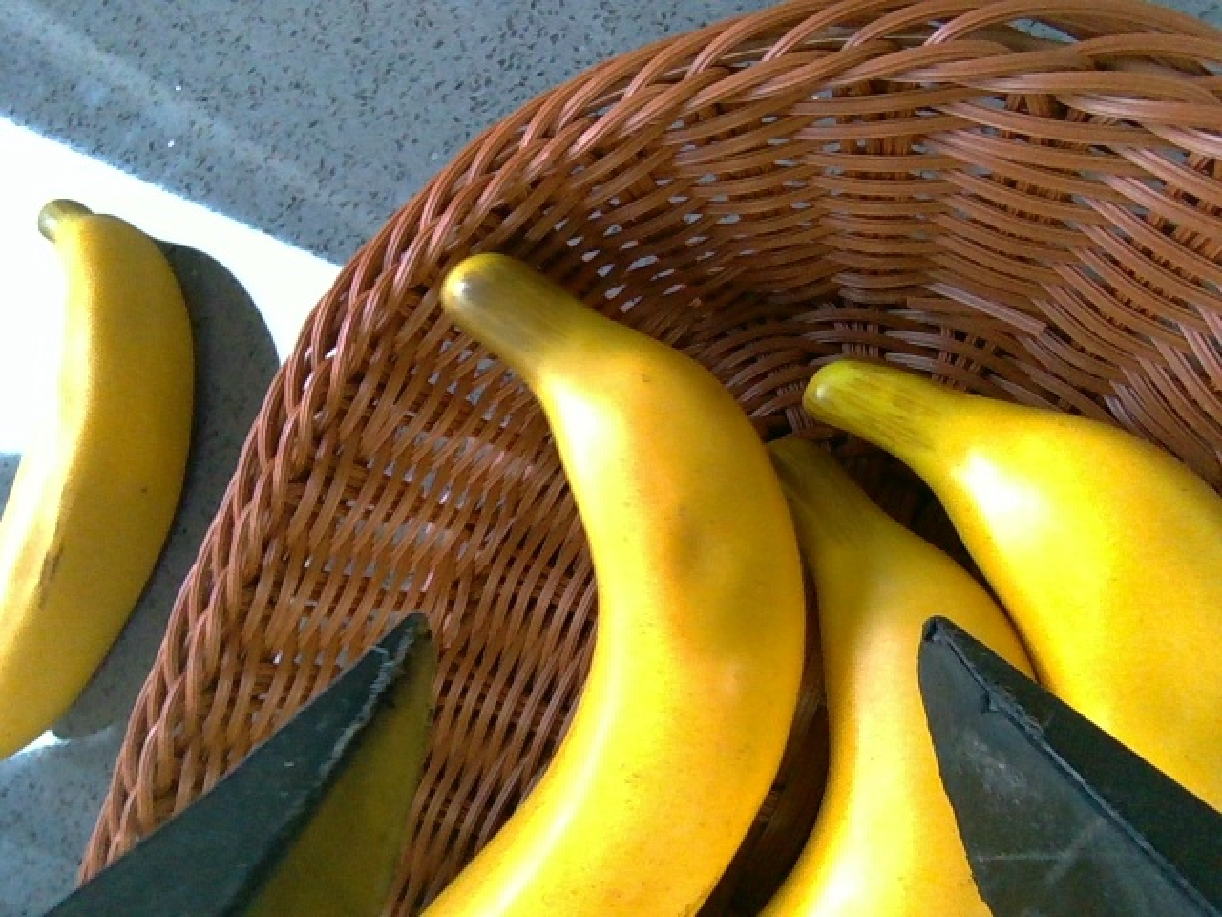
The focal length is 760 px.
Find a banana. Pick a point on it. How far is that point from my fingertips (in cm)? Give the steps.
Where the fingertips would meet: pixel (670, 638), depth ≈ 10.0 cm
Banana: pixel (90, 505), depth ≈ 22.1 cm
Forward = object depth - fingertip depth = 22.1 - 10.0 = 12.1 cm
Right of the fingertips ≈ -16.0 cm
Down from the fingertips ≈ -1.1 cm
Distance = sqrt(forward^2 + right^2 + down^2) = sqrt(12.1^2 + (-16.0)^2 + (-1.1)^2) = 20.1 cm
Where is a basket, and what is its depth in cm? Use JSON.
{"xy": [965, 191], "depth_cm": 13.7}
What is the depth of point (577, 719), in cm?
13.7
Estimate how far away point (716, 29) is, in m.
0.131
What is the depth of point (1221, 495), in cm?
13.6
